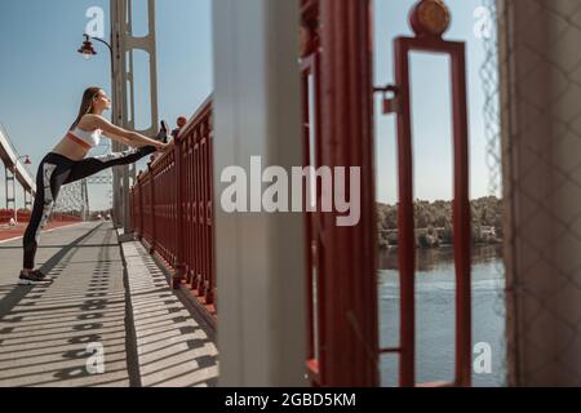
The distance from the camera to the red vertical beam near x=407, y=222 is 228.6 cm.
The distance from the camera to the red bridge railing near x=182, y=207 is 439.5 cm.
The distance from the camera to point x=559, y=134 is 239.7 cm.
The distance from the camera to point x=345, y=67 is 216.9 cm.
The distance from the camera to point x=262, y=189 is 207.5 cm.
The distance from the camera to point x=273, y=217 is 204.9 cm.
